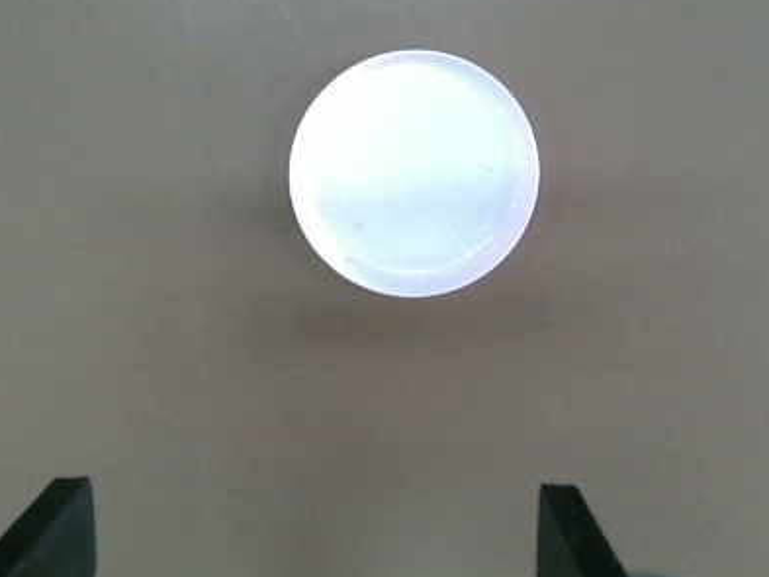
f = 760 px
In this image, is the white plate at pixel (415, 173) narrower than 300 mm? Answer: Yep.
